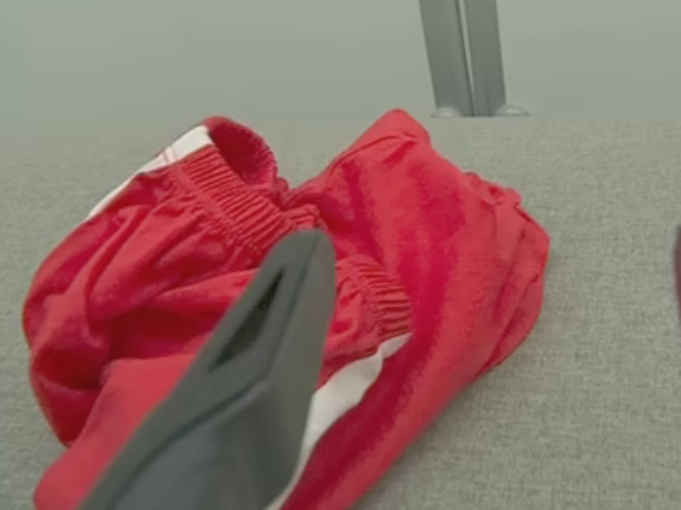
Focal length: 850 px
Operator: How much further from the lens than point (142, 376) is point (552, 257)? [centimetres] Roughly is fine. Digits only.
Robot: 9
Operator: Given point (592, 217) and point (349, 486), return the one farther from the camera.
Robot: point (592, 217)
Operator: Measure the straight-line distance from point (552, 257) to point (297, 171). [centimetres] Roughly is fine. Digits only.
Robot: 17
Operator: Which is farther from the spot the photo was taken from, point (638, 68) or point (521, 124)?
Robot: point (638, 68)
Operator: how far away is point (521, 124) from point (349, 486)
[centimetres] Roughly is fine. Digits only.
Robot: 28
